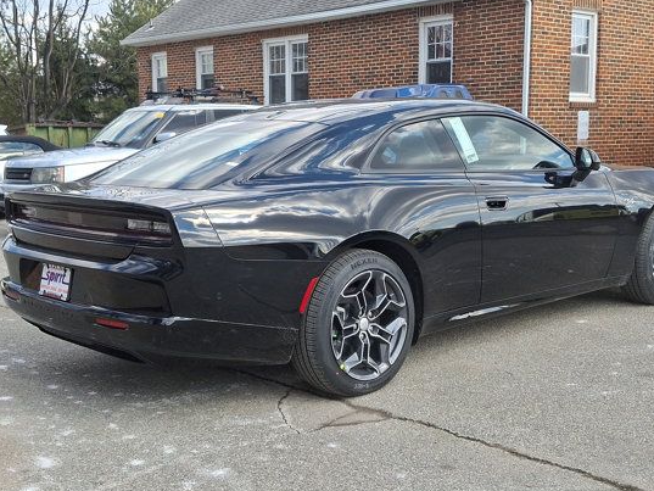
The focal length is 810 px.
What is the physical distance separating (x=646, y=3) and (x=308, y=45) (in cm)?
655

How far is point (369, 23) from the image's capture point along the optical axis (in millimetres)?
15279

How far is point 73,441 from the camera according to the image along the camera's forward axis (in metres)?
3.65

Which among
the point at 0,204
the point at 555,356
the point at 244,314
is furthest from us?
the point at 0,204

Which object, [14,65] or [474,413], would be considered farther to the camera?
[14,65]

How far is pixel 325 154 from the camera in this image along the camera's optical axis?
4311 millimetres

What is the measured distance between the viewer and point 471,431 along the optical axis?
3.69 meters

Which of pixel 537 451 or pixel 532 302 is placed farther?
pixel 532 302

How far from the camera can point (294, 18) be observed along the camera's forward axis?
16409mm

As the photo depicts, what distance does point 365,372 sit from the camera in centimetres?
421

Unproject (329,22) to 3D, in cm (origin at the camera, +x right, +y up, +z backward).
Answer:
(5, 445, -1616)

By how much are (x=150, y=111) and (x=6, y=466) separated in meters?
8.02

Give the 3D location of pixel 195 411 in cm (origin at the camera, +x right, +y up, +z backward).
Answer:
(-64, -81, -401)

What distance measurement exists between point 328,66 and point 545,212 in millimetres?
11878

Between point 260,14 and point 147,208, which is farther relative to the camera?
point 260,14

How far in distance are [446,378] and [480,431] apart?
31.4 inches

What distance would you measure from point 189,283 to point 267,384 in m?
1.01

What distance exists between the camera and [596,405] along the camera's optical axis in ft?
13.1

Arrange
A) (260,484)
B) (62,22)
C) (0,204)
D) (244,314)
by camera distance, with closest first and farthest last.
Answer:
(260,484) < (244,314) < (0,204) < (62,22)

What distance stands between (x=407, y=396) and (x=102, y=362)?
1.90m

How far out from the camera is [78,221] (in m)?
3.99

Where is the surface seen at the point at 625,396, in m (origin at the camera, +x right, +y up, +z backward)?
(1.52, -0.77, -4.11)

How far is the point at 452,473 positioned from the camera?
326cm
